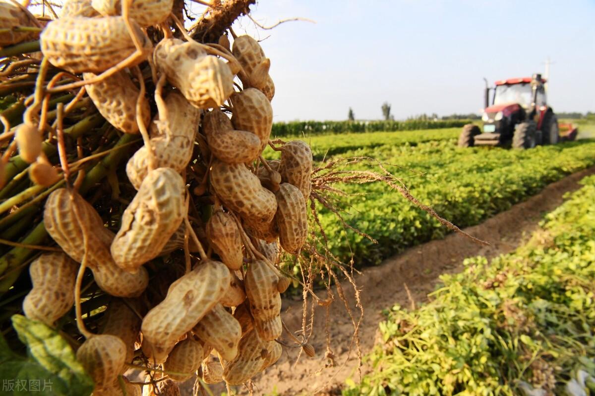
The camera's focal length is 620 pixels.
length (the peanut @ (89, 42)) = 0.039 m
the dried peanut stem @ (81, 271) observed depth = 0.221 m
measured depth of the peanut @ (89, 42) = 0.220 m
